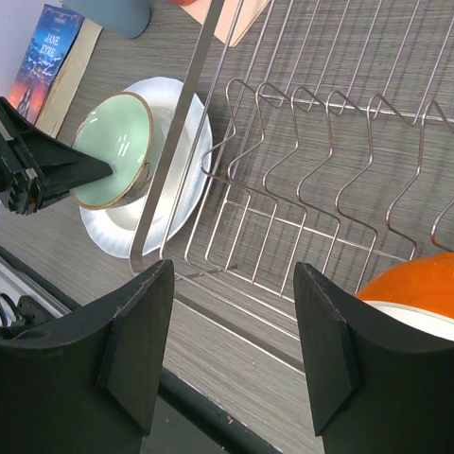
Suppose another picture is butted against this photo's right edge. Is the white plate at (112, 226) nearer that shared border than the opposite edge?
no

If this photo were cropped to just its left half, would most of the white plate at (112, 226) survive the crop?
yes

